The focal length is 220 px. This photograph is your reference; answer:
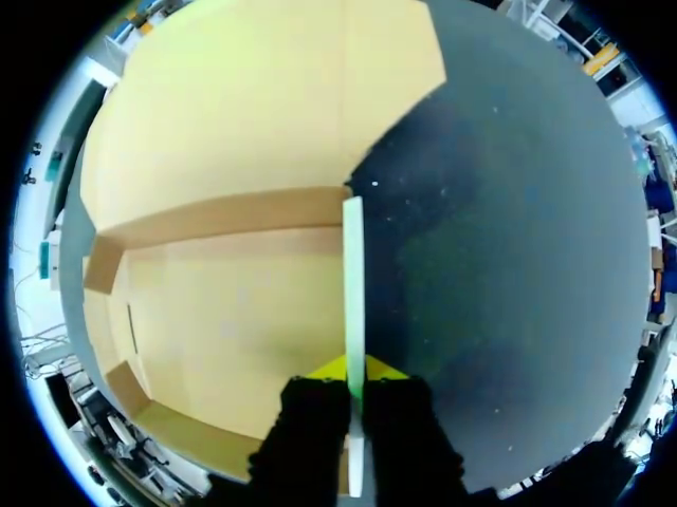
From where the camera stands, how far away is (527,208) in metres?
0.10

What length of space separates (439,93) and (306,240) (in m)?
0.13

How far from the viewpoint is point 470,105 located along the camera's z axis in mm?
103

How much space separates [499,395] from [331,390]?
0.385 ft

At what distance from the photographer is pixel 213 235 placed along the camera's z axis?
10.7cm

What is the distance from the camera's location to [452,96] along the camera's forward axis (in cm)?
10.3

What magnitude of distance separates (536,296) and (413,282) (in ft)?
0.28

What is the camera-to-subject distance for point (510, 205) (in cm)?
10.4

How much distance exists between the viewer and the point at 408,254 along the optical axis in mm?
107

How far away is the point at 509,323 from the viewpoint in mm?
105

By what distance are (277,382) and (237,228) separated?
0.09 m

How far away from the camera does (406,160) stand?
10.6cm

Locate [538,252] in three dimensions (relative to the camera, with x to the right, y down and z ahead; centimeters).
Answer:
(11.6, -1.1, 10.3)

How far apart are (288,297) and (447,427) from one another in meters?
0.13

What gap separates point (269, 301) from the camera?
0.11 meters

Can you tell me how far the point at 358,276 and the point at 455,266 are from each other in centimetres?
6.0

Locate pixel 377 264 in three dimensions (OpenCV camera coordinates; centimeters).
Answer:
(1.1, -0.3, 10.7)

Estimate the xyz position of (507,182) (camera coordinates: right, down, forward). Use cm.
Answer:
(9.3, -5.4, 10.3)
